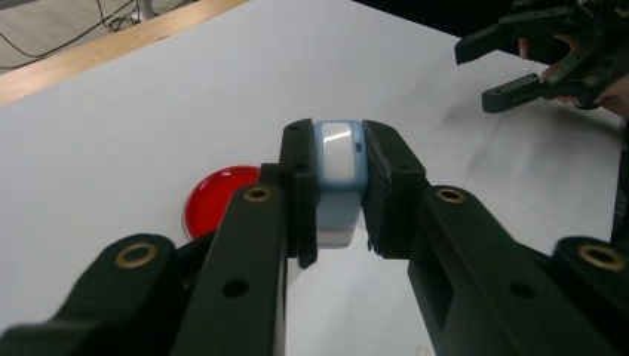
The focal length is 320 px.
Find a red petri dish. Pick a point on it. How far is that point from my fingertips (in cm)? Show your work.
Where the fingertips would meet: pixel (328, 164), depth ≈ 10.8 cm
Red petri dish: pixel (208, 199), depth ≈ 23.3 cm
Ahead = object depth − fingertip depth = 23.3 − 10.8 = 12.5 cm
Right of the fingertips ≈ -8.1 cm
Down from the fingertips ≈ 2.0 cm
Distance = √(ahead² + right² + down²) = √(12.5² + (-8.1)² + 2.0²) = 15.0 cm
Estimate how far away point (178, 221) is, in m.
0.234
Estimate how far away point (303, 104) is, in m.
0.329
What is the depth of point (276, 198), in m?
0.077
